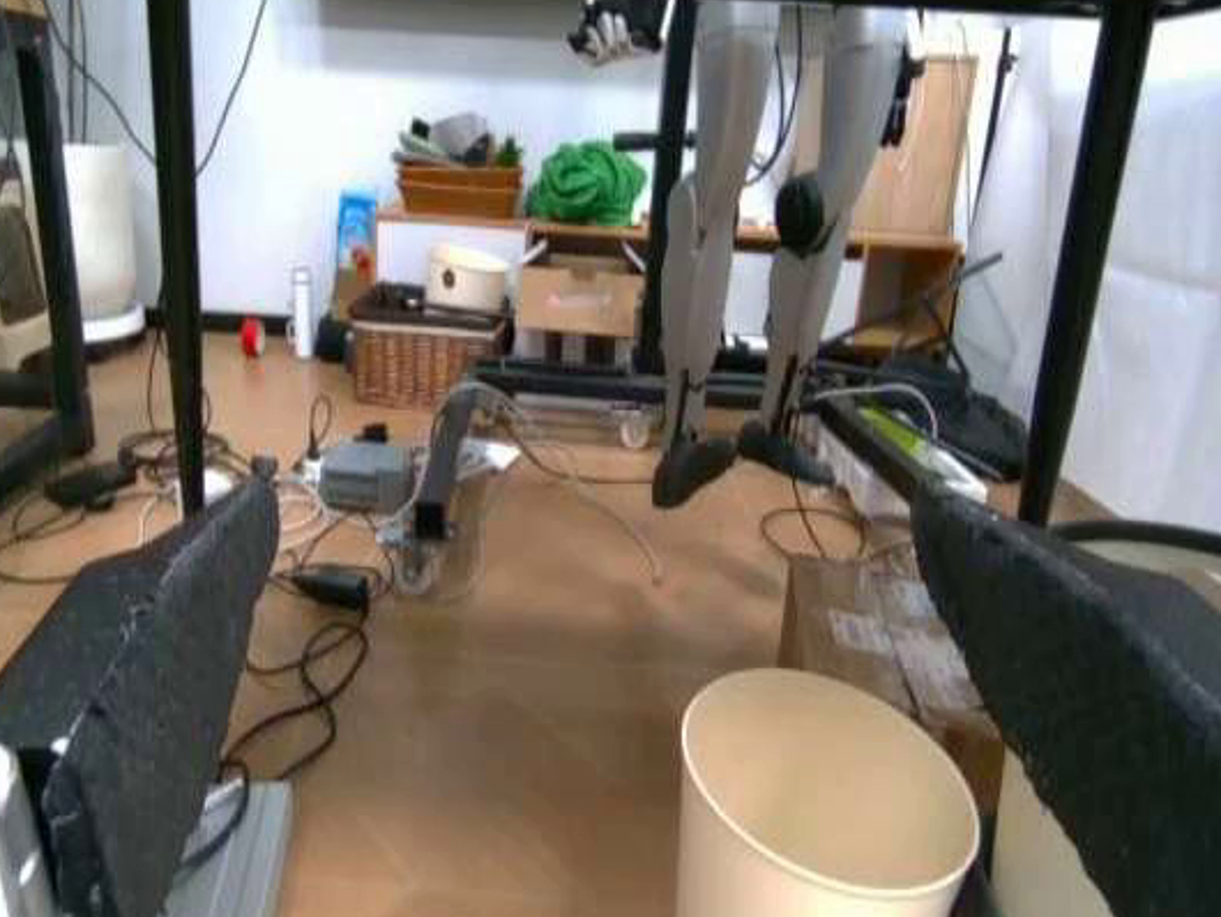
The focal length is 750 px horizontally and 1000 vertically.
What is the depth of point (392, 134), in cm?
257.7
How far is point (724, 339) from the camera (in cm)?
212.5
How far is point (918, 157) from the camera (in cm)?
226.0
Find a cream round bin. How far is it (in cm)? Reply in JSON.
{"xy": [828, 851], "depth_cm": 70.6}
